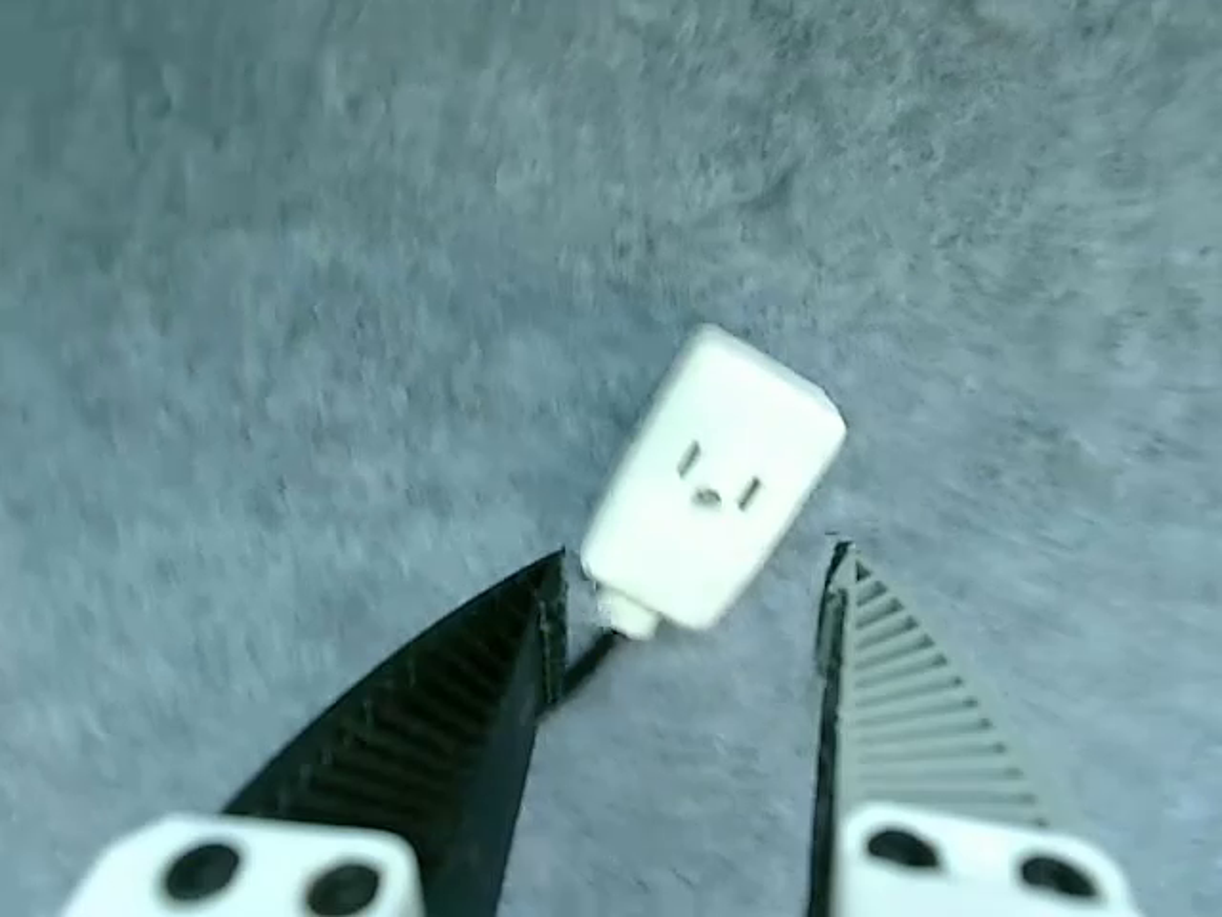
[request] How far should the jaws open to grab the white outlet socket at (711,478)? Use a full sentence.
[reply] The true width of the white outlet socket at (711,478) is 3.1 cm.
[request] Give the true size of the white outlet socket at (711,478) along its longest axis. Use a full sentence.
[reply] The overall length of the white outlet socket at (711,478) works out to 5.9 cm.
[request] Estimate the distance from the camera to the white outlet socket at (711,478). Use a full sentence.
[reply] The white outlet socket at (711,478) appears at a camera distance of 14.9 cm.
